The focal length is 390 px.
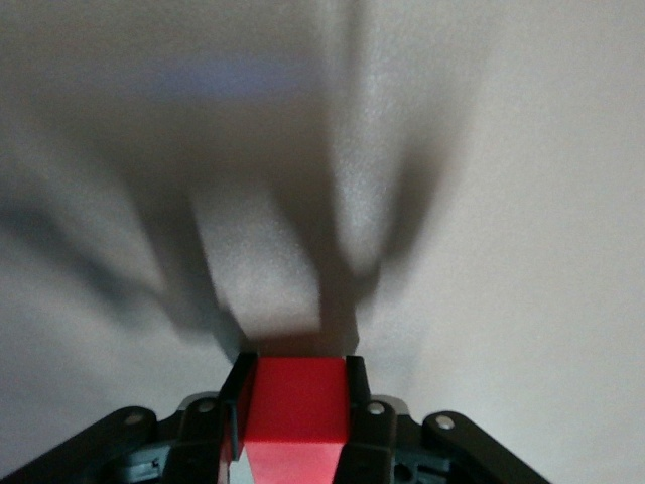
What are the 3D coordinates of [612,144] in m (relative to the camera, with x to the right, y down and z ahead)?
(0.078, -0.028, 0.105)

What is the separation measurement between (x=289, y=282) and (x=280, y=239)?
0.02 metres

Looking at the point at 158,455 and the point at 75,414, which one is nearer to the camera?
the point at 158,455

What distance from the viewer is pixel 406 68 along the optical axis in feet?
0.29

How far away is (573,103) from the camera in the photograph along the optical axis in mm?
96

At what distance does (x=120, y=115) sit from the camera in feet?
0.29

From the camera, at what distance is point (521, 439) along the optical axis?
0.23 m

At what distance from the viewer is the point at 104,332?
0.14 m

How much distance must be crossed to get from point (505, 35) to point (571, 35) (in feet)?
0.05

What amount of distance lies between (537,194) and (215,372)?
13.4cm

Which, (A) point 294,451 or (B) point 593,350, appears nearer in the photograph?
(A) point 294,451

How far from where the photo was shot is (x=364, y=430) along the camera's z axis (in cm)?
10.4

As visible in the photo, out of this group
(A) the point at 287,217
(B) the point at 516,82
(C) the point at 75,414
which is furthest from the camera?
(C) the point at 75,414

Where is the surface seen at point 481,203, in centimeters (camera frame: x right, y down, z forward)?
(4.6, -1.3, 11.6)

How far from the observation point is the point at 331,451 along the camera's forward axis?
12.2 cm

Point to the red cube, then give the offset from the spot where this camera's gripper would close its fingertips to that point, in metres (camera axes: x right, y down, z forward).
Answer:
[296,398], offset (0.001, -0.011, -0.034)

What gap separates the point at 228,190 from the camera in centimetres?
10.5

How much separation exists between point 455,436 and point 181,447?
0.07 metres
